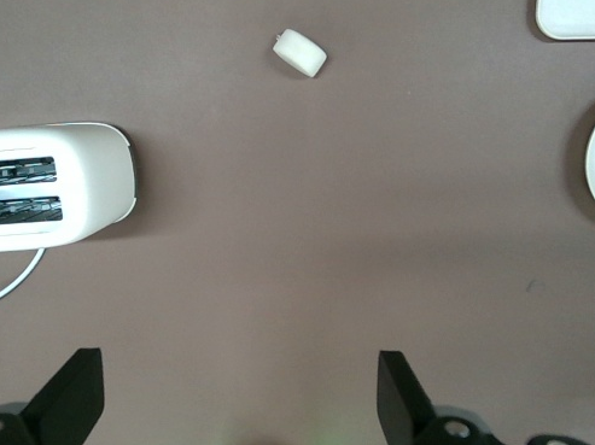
After a 30 inches push forward along its pointing axis, is the end effector still shy of the white toaster at <33, 187>? Return a boolean.

False

Work out how much the end effector should move sideways and vertically to point at the white toaster at <33, 187>. Round it.

9 inches to the left; 2 inches up.

